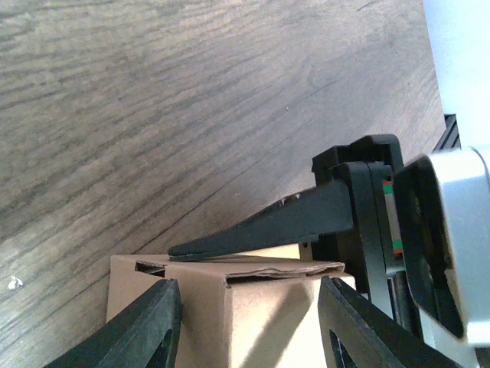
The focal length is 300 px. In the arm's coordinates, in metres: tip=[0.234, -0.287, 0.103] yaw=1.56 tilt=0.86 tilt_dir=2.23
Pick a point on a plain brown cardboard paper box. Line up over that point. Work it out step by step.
Plain brown cardboard paper box: at (250, 314)
Going straight down, the gripper lands at: (250, 296)
Gap right in the picture: about -0.006 m
Gap up in the picture: about -0.003 m
Picture right, in the arm's axes = (cos(yaw), sin(yaw)) = (cos(1.56), sin(1.56)) = (0.011, 1.000)
Picture up, in the arm's axes = (-sin(yaw), cos(yaw)) = (-1.000, 0.011)
Move = gap right * picture right + gap up * picture up = -0.006 * (0.011, 1.000) + (-0.003) * (-1.000, 0.011) = (0.003, -0.006) m
New position = tip + move = (0.234, -0.287) + (0.003, -0.006) = (0.237, -0.293) m
Distance to move = sqrt(0.003^2 + (-0.006)^2) = 0.007 m
Lined up already (within 0.02 m)? 0.007 < 0.02, so yes
